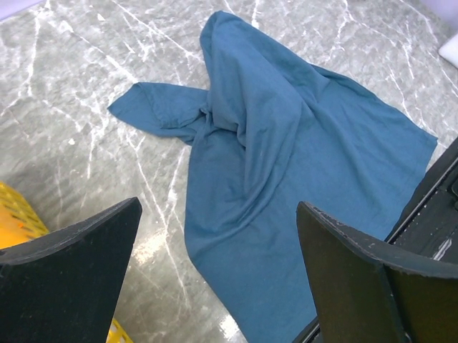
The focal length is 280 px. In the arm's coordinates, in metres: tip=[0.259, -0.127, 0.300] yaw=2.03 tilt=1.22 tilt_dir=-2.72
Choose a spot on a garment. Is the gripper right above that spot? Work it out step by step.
Garment: pixel (283, 132)
Spot straight below the gripper: (203, 246)
Error right in the picture: about 0.107 m
Error up in the picture: about 0.160 m
Picture right, in the arm's axes = (cos(yaw), sin(yaw)) = (cos(2.03), sin(2.03)) = (-0.443, 0.896)
Picture up, in the arm's axes = (-sin(yaw), cos(yaw)) = (-0.896, -0.443)
Move = error right * picture right + error up * picture up = 0.107 * (-0.443, 0.896) + 0.160 * (-0.896, -0.443) = (-0.191, 0.025) m
Target = tip + move = (0.259, -0.127) + (-0.191, 0.025) = (0.068, -0.102) m
Distance to move = sqrt((-0.191)^2 + 0.025^2) = 0.193 m
Lined up (within 0.02 m)? 0.193 >= 0.02, so no
